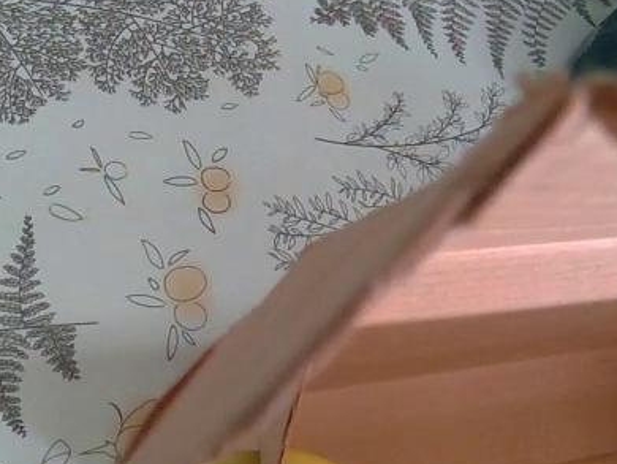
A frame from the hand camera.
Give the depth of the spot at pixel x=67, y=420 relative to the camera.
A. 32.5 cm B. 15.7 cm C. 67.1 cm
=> B.
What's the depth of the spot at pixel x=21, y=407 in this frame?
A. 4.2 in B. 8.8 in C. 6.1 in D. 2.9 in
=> C.
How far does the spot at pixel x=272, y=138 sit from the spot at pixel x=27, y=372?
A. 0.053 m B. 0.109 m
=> B.
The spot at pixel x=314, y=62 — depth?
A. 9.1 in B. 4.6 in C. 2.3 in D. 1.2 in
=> A.
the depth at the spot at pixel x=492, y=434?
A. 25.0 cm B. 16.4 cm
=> B.
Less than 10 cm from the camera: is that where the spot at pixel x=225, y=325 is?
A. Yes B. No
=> B.
